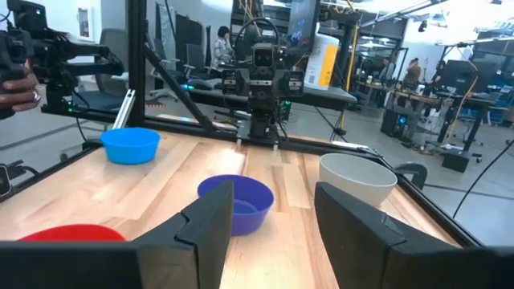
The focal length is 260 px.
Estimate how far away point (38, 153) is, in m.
2.24
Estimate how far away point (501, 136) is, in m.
4.45
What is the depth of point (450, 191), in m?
2.91
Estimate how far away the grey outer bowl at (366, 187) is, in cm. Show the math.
Physical size ~ 15.8 cm
Edges: (320, 158), (390, 192)
Size in pixels = sqrt((390 - 320)**2 + (192 - 158)**2) = 78 px
Depth = focal length * physical size / size in pixels = 260 * 15.8 / 78 = 52.7 cm
